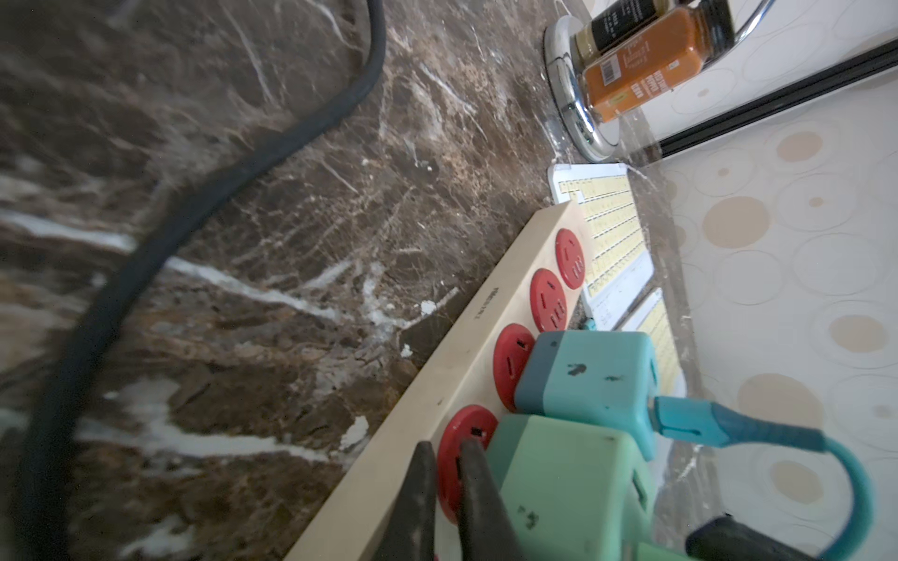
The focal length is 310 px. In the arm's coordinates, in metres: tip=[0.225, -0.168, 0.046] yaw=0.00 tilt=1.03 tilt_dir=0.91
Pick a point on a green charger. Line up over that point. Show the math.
Green charger: pixel (568, 485)
Spot straight below the gripper: (402, 447)
Error right in the image ≈ 0.015 m
Error up in the image ≈ -0.004 m
Image right, in the arm's axes = (cos(yaw), sin(yaw)) = (cos(0.00), sin(0.00)) = (1.000, 0.000)
Image up, in the arm's axes = (-sin(yaw), cos(yaw)) = (0.000, 1.000)
Move = error right · image right + error up · image up = 0.015 · (1.000, 0.000) + (-0.004) · (0.000, 1.000) = (0.015, -0.004) m
Goal = tip + move = (0.225, -0.168) + (0.015, -0.004) = (0.240, -0.172) m
Distance to move = √(0.015² + (-0.004)²) = 0.016 m
Lined up to begin with (within 0.02 m)? 0.016 < 0.02, so yes
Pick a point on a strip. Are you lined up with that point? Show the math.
Strip: pixel (437, 389)
Spot straight below the gripper: (402, 447)
Error right in the image ≈ 0.012 m
Error up in the image ≈ 0.018 m
Image right, in the arm's axes = (cos(yaw), sin(yaw)) = (cos(0.00), sin(0.00)) = (1.000, 0.000)
Image up, in the arm's axes = (-sin(yaw), cos(yaw)) = (0.000, 1.000)
Move = error right · image right + error up · image up = 0.012 · (1.000, 0.000) + 0.018 · (0.000, 1.000) = (0.012, 0.018) m
Goal = tip + move = (0.225, -0.168) + (0.012, 0.018) = (0.237, -0.150) m
Distance to move = √(0.012² + 0.018²) = 0.022 m
Lined up (within 0.02 m)? 0.022 ≥ 0.02, so no
